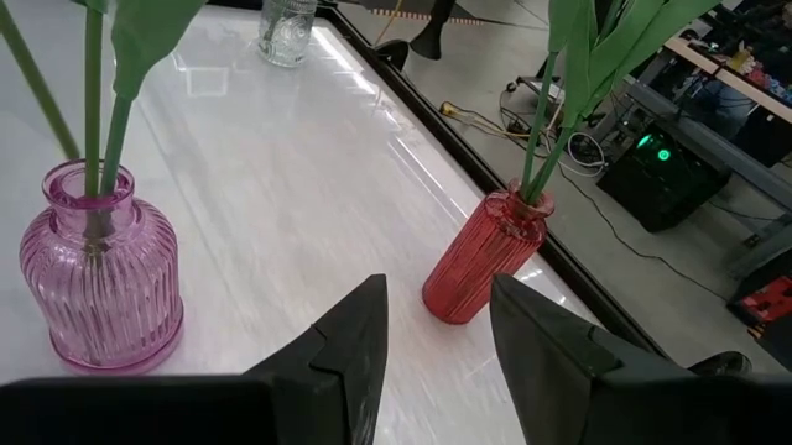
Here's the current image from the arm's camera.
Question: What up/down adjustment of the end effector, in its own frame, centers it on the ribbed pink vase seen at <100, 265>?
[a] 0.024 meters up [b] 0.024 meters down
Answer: b

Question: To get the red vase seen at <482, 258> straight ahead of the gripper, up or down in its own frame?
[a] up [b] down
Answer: b

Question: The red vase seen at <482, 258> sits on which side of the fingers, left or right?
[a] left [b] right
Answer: b

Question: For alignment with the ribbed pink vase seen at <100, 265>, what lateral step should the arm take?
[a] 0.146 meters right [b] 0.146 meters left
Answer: b

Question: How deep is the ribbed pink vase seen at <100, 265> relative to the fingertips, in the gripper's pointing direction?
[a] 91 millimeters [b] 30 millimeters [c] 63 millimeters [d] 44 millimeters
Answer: c

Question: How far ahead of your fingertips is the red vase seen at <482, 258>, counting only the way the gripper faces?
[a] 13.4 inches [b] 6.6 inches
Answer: b

